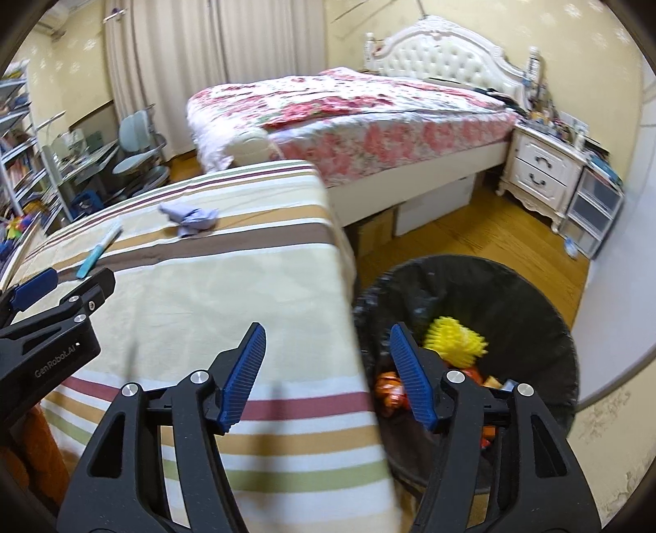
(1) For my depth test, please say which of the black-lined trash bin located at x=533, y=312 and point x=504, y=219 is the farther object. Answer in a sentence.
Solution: I think point x=504, y=219.
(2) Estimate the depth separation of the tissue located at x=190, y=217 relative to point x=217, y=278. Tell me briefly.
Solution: About 3.6 centimetres further away.
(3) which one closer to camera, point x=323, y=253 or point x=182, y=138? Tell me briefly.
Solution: Point x=323, y=253, by the look of it.
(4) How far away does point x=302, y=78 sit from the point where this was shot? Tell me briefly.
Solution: Approximately 175.2 centimetres.
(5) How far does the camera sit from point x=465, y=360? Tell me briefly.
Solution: About 26.1 centimetres.
